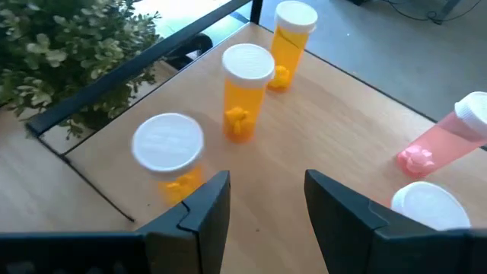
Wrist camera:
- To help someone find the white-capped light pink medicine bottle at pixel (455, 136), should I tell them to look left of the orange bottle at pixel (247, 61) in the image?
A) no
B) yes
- A) no
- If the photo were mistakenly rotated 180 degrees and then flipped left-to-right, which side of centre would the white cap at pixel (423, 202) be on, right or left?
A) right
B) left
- A) right
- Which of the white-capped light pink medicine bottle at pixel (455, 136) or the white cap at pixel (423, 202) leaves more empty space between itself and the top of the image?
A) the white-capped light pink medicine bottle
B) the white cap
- B) the white cap
